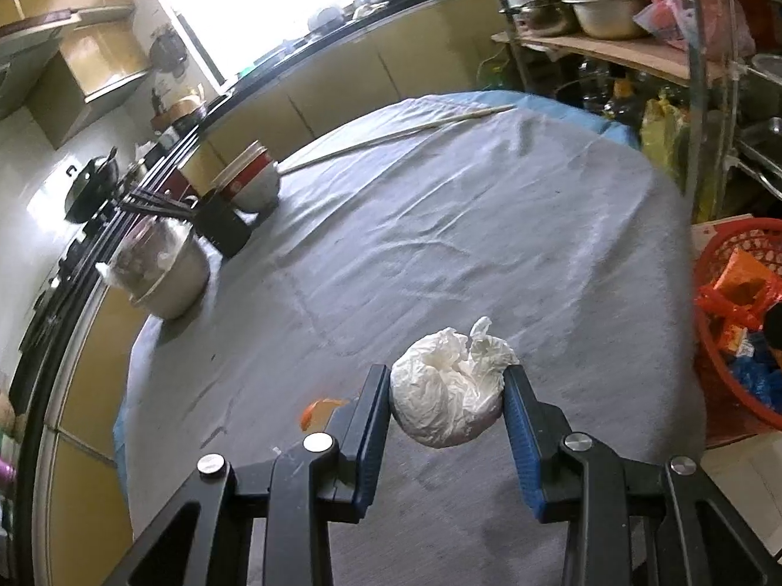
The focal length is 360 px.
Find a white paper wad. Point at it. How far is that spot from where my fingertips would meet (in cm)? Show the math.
Where the fingertips would meet: pixel (442, 377), depth ~ 13.1 cm
White paper wad: pixel (449, 393), depth ~ 11.0 cm
Forward = object depth - fingertip depth = 11.0 - 13.1 = -2.1 cm
Right of the fingertips ~ 0.2 cm
Down from the fingertips ~ 0.0 cm
Total distance = sqrt(forward**2 + right**2 + down**2) = sqrt((-2.1)**2 + 0.2**2 + 0.0**2) = 2.1 cm
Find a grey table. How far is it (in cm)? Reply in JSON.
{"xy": [443, 243], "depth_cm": 35.6}
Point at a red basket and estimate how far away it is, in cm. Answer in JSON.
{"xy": [732, 385], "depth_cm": 21.0}
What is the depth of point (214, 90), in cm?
152.9
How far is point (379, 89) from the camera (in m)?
1.408
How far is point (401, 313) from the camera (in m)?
0.320
